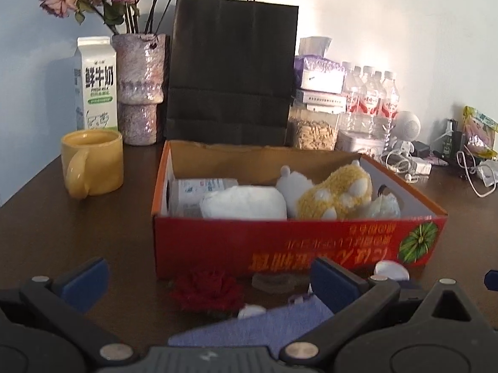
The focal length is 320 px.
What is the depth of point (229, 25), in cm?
58.1
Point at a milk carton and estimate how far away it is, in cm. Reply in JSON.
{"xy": [95, 54], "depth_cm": 54.0}
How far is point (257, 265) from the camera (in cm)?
28.4
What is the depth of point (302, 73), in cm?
58.3
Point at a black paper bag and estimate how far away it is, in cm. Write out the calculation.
Pixel: (232, 66)
Edges: (169, 67), (293, 76)
Apparent size = √((293 − 169)² + (76 − 67)²) = 124 px
Actual size ≈ 25.1 cm
Depth = focal length × actual size / apparent size = 320 × 25.1 / 124 = 64.8 cm
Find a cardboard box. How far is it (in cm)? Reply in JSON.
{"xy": [243, 247], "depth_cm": 27.2}
